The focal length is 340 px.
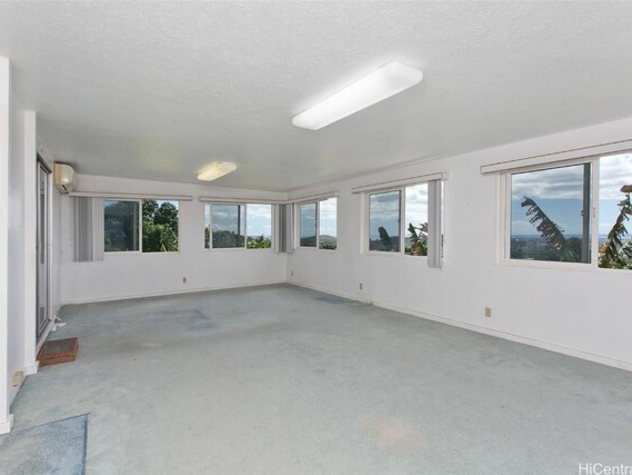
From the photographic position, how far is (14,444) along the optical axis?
183 centimetres

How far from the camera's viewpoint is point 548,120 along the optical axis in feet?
9.57

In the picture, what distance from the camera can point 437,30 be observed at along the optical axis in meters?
1.64

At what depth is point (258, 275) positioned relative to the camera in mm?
7412

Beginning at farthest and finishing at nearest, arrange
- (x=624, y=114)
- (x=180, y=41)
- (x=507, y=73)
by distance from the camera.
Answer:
1. (x=624, y=114)
2. (x=507, y=73)
3. (x=180, y=41)

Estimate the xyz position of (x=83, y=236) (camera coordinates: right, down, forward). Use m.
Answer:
(-3.66, -0.02, 5.41)

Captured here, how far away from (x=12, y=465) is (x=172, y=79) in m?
2.24

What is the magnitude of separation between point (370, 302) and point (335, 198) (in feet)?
6.67

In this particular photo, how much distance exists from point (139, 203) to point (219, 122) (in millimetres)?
3808

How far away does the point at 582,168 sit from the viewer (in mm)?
3266

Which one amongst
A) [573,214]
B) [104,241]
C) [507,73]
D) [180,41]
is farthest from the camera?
[104,241]

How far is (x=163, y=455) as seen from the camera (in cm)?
176

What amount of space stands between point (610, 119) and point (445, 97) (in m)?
1.59

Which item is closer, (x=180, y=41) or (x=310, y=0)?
(x=310, y=0)

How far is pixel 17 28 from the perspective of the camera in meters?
1.66

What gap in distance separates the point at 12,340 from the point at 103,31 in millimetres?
2184

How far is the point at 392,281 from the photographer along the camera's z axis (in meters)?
5.13

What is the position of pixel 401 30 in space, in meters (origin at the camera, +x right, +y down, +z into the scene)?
(0.41, -0.99, 1.64)

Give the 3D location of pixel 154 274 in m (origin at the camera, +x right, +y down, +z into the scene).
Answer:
(-2.91, 0.66, 6.19)

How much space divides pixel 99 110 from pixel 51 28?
3.86 feet

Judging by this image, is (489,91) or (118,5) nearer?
(118,5)

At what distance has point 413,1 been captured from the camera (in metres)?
1.44

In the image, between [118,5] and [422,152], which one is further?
[422,152]
